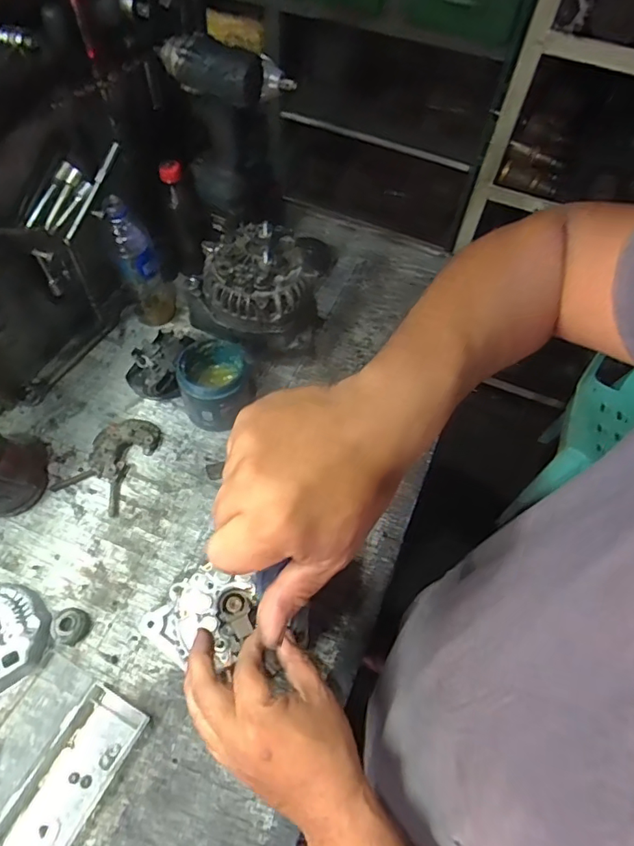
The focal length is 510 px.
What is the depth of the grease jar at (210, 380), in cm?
71.9
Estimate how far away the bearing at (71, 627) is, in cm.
57.6
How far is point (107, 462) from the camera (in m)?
0.671
